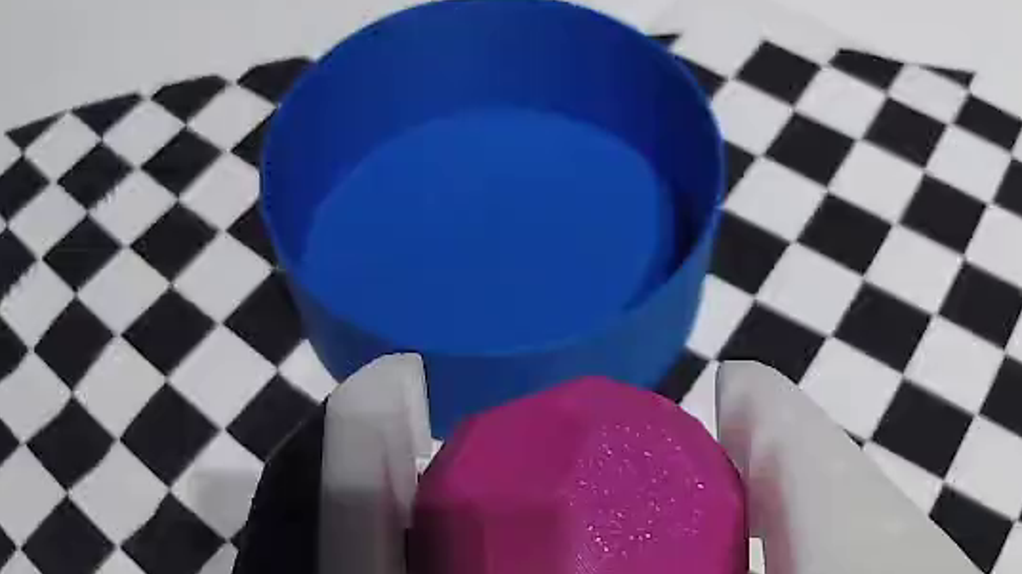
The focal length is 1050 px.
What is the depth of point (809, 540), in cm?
8.4
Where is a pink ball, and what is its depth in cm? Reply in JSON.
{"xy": [580, 536], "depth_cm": 9.0}
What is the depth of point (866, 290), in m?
0.250
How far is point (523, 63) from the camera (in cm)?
27.0
